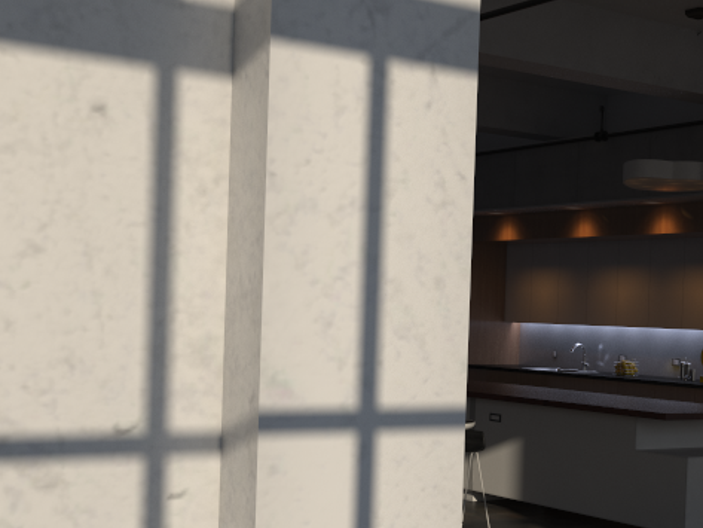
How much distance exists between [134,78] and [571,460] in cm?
827

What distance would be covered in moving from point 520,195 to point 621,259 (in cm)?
127

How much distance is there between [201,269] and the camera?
222 cm

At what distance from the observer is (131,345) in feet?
7.07

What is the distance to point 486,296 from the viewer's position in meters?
15.1

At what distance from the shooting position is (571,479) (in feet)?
32.7

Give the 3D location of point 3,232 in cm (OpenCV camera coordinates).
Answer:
(-52, -4, 206)

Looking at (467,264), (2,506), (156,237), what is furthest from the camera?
(467,264)

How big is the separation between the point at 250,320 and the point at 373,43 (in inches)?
19.9

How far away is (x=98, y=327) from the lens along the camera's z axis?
2128 mm

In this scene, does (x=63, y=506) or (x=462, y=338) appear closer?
(x=63, y=506)

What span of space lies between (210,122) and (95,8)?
0.25 metres

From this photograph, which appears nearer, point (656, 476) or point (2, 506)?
point (2, 506)

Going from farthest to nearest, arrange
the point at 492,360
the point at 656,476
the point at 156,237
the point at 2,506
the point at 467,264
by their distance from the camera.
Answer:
the point at 492,360 → the point at 656,476 → the point at 467,264 → the point at 156,237 → the point at 2,506

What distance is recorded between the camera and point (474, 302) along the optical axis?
1500 cm

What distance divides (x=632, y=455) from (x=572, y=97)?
208 inches

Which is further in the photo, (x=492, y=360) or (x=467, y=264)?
(x=492, y=360)

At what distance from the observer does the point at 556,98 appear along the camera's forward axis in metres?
13.5

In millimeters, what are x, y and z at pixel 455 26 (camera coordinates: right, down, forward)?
(182, -412, 2316)

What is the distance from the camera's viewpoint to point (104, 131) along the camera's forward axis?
7.02ft

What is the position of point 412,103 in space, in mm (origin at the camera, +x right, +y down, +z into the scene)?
(105, -272, 2268)

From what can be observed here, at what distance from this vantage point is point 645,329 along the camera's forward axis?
44.2ft

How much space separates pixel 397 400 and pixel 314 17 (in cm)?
65
